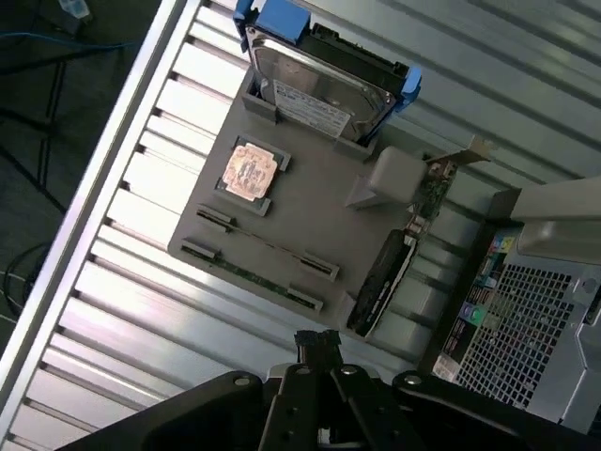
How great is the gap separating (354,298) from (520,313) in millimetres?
140

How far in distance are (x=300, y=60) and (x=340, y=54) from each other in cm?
2.4

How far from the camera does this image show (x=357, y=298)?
1.111 feet

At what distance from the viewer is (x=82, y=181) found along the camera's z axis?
14.47 inches

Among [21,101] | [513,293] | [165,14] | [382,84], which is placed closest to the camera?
[382,84]

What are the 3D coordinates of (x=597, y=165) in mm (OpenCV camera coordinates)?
(311, -67, 381)

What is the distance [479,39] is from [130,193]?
1.275 ft

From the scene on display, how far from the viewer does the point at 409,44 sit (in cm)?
37.4

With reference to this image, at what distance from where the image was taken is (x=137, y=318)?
0.371m

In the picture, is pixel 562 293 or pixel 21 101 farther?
pixel 21 101

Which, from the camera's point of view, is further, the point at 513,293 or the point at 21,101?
the point at 21,101

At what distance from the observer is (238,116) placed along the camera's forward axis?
0.361 meters

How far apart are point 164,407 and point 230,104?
328mm

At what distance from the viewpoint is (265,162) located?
348mm

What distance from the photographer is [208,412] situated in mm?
89

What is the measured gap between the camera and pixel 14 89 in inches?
45.85

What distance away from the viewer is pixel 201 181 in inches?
14.22

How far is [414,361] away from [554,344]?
0.157 meters

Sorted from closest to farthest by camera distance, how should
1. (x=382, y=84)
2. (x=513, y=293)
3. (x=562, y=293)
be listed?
(x=382, y=84), (x=562, y=293), (x=513, y=293)

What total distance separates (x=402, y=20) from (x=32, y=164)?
124.2 centimetres

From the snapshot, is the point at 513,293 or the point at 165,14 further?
the point at 165,14

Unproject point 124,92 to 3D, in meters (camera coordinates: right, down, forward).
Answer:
(-0.174, -0.137, 0.365)

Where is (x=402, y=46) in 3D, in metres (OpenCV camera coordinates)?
(0.105, -0.187, 0.374)
